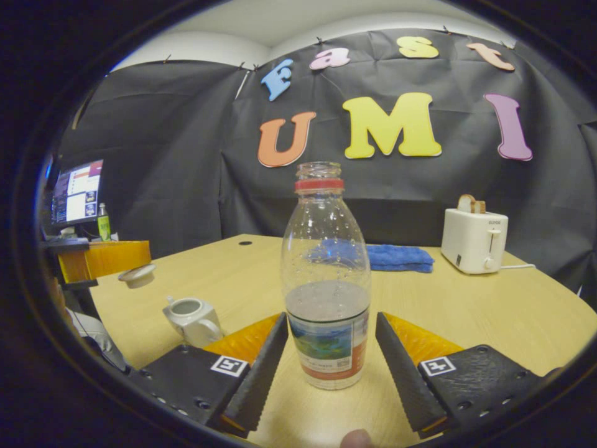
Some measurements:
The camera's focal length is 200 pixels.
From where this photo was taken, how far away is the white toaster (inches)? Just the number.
12.7
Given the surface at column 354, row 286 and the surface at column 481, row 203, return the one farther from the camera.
surface at column 481, row 203
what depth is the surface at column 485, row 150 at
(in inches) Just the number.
15.2
